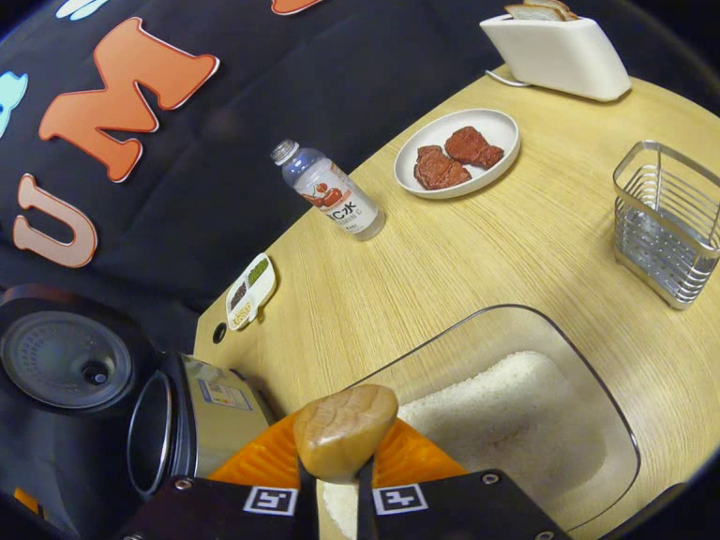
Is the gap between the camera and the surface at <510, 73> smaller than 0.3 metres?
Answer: no
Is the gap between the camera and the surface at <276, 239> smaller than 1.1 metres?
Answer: yes
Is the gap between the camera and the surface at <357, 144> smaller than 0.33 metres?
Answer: no
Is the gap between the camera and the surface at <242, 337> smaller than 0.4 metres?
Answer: no
